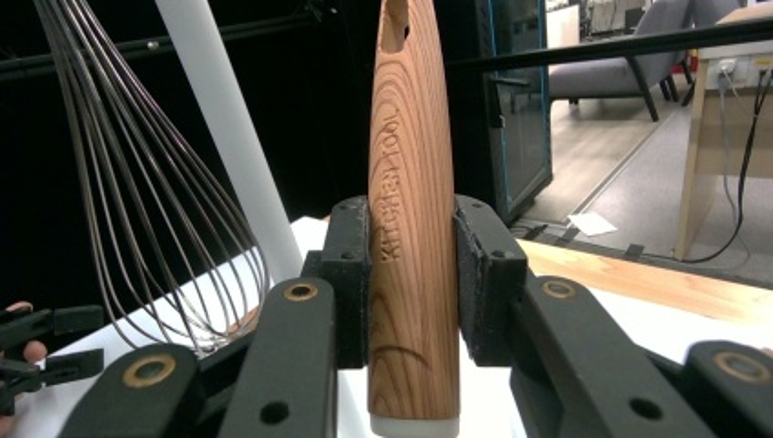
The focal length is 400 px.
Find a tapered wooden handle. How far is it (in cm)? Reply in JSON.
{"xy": [414, 338], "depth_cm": 8.8}
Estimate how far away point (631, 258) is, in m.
1.437
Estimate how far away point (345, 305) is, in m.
0.079
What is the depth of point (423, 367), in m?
0.086
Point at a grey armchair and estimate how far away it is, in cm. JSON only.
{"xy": [615, 77], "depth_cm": 270.0}
